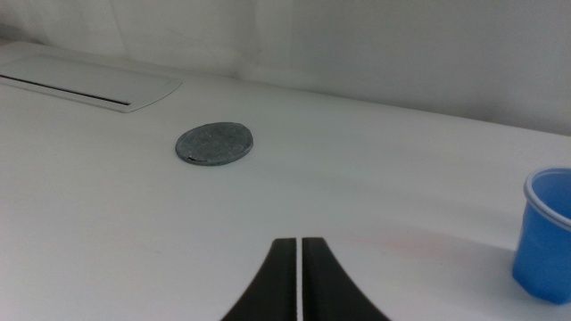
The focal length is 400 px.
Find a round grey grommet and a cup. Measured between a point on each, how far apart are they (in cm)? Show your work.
Round grey grommet: at (215, 144), depth ≈ 48.0 cm
Cup: at (542, 259), depth ≈ 28.3 cm
Difference across the image ≈ 27.5 cm
Depth difference = 48.0 − 28.3 = 19.7 cm
Straight-line distance = √(difference across the image² + depth difference²) = √(27.5² + 19.7²) = 33.8 cm
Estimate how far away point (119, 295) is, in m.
0.302
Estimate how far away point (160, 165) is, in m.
0.448
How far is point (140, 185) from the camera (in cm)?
41.7
